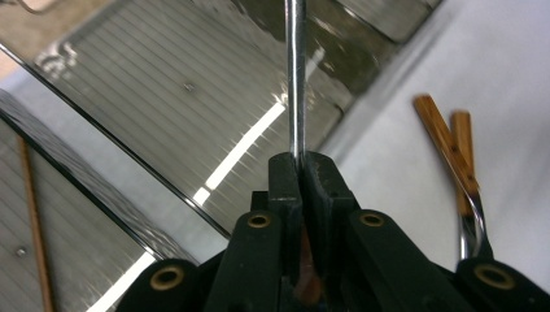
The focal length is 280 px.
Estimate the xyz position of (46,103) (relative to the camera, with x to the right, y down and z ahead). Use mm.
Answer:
(-203, -47, 247)

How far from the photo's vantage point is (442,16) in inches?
12.14

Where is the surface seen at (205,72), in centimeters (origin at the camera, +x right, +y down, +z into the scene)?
(-6.6, -7.9, 26.6)

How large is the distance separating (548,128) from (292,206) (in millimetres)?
333

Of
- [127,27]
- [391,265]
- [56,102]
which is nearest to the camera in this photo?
[391,265]

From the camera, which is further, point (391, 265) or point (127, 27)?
point (127, 27)

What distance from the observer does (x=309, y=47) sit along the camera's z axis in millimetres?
281

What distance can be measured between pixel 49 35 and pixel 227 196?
223mm

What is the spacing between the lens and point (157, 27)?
10.95 inches

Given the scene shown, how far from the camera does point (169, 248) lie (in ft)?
0.70

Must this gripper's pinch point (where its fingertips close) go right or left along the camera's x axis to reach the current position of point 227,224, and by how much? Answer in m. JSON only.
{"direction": "left", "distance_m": 0.048}

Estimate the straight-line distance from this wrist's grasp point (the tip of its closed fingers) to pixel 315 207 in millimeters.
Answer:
33

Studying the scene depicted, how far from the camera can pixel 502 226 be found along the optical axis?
9.51 inches

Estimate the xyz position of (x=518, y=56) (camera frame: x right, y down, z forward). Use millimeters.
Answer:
(260, -106, 299)

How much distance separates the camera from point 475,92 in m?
0.28

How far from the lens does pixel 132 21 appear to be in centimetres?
27.9

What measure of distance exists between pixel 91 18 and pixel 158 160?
0.547ft

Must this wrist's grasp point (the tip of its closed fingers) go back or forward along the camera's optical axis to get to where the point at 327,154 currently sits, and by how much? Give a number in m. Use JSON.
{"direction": "forward", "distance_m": 0.138}

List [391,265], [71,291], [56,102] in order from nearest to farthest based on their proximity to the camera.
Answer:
1. [391,265]
2. [71,291]
3. [56,102]

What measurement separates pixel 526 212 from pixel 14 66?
1.566ft

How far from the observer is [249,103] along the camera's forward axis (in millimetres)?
259

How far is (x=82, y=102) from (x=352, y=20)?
0.28 meters

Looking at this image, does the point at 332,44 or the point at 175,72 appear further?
the point at 332,44

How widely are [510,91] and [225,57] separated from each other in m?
0.29

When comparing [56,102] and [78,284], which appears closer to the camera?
[78,284]

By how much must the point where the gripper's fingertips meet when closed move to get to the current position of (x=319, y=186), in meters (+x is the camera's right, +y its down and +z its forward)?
(0.003, 0.001, -0.034)

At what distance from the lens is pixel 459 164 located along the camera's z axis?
0.23 metres
